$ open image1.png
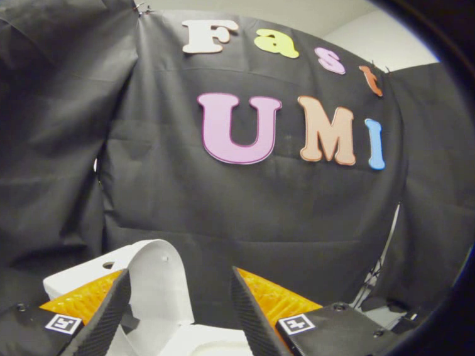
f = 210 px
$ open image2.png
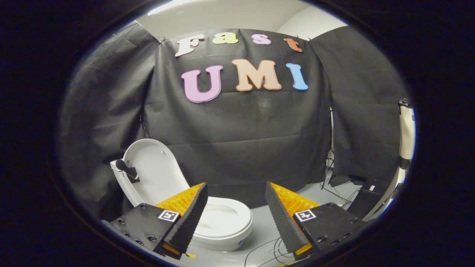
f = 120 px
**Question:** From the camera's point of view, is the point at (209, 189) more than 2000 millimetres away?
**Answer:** no

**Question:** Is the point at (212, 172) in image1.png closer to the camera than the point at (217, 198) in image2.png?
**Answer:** no

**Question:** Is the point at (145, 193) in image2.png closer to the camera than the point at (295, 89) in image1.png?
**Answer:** yes

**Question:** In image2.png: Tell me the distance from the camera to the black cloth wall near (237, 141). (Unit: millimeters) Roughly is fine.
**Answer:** approx. 779 millimetres

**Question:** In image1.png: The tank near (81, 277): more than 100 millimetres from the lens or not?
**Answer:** yes

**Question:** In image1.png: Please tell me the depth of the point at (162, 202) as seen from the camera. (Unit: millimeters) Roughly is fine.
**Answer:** approx. 683 millimetres

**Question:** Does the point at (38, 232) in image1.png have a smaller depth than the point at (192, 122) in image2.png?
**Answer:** yes

